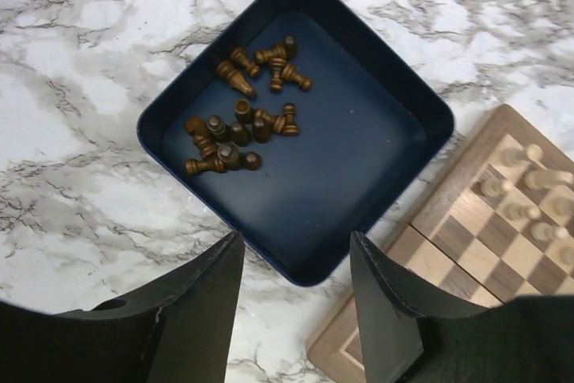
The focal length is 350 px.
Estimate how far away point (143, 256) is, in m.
0.30
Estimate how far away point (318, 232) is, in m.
0.31
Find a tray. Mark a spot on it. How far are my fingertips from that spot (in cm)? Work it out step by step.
Where the fingertips would meet: pixel (295, 239), depth ~ 14.9 cm
Tray: pixel (375, 121), depth ~ 32.2 cm
Forward = object depth - fingertip depth = 32.2 - 14.9 = 17.3 cm
Right of the fingertips ~ 6.6 cm
Down from the fingertips ~ -8.7 cm
Distance = sqrt(forward**2 + right**2 + down**2) = sqrt(17.3**2 + 6.6**2 + (-8.7)**2) = 20.5 cm
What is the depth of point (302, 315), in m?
0.31
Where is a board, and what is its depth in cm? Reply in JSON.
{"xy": [472, 250], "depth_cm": 30.2}
